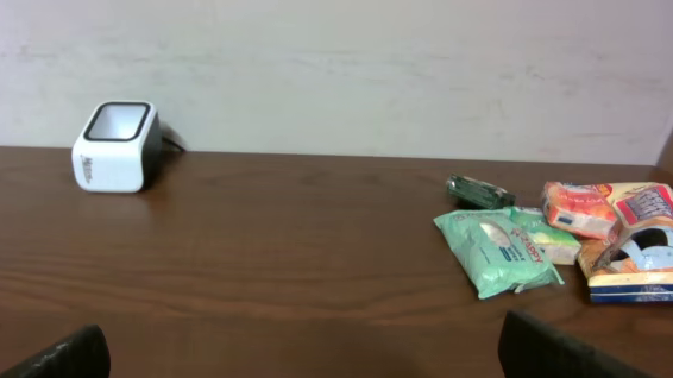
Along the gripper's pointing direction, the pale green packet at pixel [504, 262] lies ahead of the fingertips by 22.6 cm.
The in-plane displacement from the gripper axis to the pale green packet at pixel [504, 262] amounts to 18.9 cm right and 11.3 cm down.
